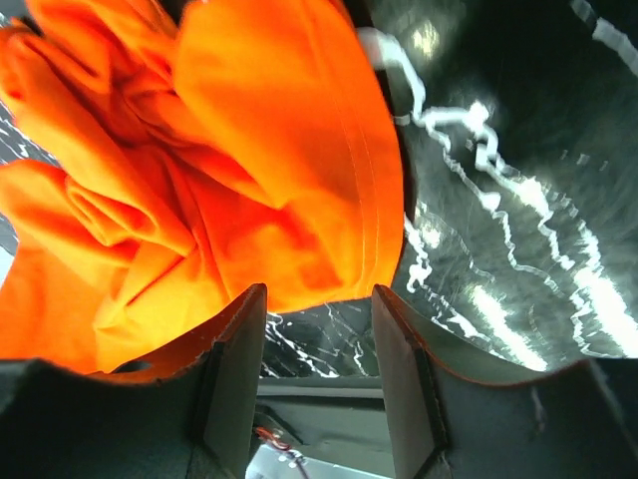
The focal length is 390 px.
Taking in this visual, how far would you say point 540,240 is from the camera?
147 mm

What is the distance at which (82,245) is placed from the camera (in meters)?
0.204

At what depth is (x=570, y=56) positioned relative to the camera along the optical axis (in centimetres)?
10.6

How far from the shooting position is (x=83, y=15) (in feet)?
0.500

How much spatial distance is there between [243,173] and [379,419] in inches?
9.76

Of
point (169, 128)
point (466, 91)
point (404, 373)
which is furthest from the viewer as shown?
point (169, 128)

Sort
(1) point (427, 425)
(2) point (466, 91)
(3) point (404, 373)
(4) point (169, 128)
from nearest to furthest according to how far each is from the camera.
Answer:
(1) point (427, 425), (3) point (404, 373), (2) point (466, 91), (4) point (169, 128)

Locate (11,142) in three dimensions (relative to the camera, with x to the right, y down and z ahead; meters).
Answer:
(-0.267, -0.087, 0.330)

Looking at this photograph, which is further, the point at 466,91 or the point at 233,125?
the point at 233,125

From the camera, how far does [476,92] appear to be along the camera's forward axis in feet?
0.408

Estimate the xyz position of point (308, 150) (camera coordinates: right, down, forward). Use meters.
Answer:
(-0.006, -0.036, 0.150)

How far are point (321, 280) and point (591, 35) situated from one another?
13.2 centimetres

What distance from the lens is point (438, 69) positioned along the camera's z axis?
0.125 m

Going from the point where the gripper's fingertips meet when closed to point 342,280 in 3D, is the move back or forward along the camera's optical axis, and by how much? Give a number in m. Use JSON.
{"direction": "forward", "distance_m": 0.031}

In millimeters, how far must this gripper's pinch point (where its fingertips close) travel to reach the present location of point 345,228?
31

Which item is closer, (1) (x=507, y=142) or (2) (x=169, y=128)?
(1) (x=507, y=142)

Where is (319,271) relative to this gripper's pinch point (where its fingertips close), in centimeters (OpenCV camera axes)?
(0.0, -0.6, 3.4)

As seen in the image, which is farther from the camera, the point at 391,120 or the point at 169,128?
the point at 169,128

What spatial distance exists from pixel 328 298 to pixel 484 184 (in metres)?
0.094

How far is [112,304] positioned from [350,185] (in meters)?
0.159

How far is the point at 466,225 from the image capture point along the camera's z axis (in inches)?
6.28

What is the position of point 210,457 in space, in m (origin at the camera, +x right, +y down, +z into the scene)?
(-0.022, 0.043, 0.077)

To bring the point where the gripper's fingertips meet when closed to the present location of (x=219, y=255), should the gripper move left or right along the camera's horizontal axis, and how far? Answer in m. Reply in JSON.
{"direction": "left", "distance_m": 0.047}

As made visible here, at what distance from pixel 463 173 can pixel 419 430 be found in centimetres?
9.7

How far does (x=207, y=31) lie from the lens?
139 millimetres

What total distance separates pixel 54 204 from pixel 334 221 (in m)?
0.149

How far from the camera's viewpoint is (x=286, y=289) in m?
0.193
